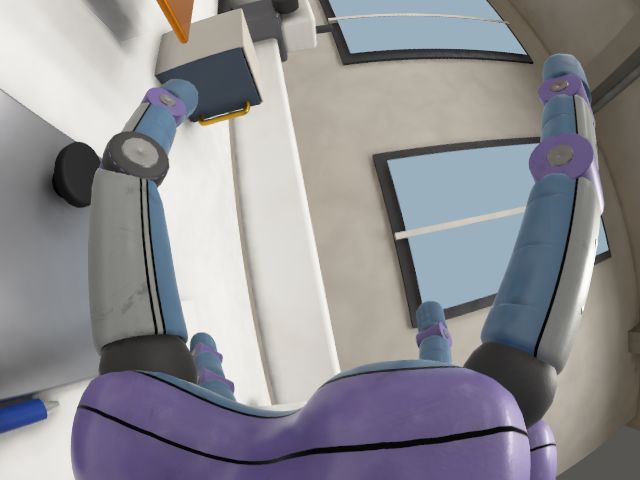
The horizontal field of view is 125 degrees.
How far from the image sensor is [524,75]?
6.913 ft

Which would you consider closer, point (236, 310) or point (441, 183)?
point (236, 310)

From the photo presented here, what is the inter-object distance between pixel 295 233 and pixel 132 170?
73.9 cm

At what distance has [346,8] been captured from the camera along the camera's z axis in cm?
222.7

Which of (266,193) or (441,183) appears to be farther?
(441,183)

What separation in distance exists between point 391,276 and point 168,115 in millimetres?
1834

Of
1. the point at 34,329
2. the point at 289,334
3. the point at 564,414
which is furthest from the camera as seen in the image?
the point at 564,414

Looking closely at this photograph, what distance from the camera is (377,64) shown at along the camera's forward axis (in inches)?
84.41

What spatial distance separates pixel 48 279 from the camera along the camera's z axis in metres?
0.156

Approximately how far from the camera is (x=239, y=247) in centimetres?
76.5

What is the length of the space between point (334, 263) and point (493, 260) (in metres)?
1.092

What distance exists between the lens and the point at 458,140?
1988mm

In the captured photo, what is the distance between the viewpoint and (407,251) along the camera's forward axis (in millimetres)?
1827

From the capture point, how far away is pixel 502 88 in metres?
2.076

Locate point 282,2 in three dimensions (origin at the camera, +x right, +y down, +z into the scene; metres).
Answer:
(-0.135, -0.853, 0.808)

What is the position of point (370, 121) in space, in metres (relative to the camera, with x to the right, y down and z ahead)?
(0.375, -0.880, 2.039)

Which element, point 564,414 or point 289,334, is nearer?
point 289,334

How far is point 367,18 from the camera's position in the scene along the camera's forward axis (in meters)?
2.189

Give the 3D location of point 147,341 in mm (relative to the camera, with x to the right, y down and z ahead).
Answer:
(-35, 20, 50)

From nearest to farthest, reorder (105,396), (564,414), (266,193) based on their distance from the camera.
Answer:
(105,396)
(266,193)
(564,414)

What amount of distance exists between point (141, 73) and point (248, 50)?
0.605 ft

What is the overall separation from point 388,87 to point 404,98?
16.0 centimetres

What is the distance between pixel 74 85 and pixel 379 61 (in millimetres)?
2495
